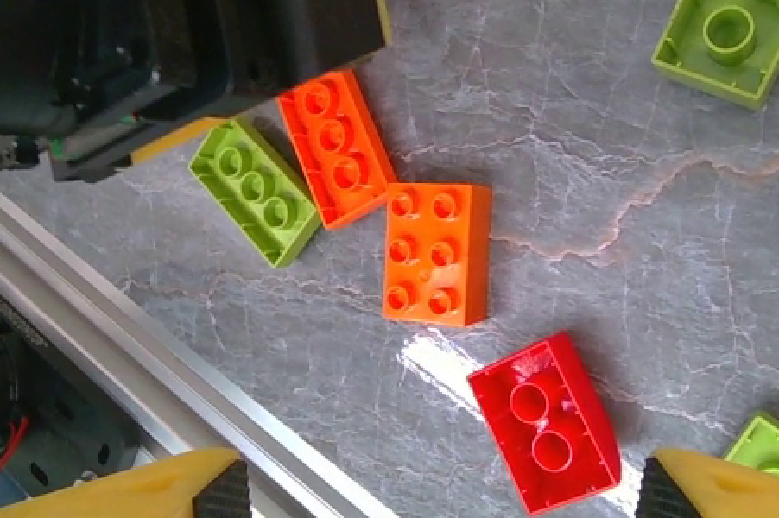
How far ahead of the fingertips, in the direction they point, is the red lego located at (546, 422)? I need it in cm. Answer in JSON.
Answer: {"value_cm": 9.5}
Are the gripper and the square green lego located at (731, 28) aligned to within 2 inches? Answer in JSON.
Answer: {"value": false}
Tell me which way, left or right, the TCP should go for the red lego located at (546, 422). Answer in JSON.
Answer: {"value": "right"}
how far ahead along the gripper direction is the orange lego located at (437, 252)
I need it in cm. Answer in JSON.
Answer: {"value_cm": 13.3}
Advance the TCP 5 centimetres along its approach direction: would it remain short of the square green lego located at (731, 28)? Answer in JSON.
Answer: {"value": true}
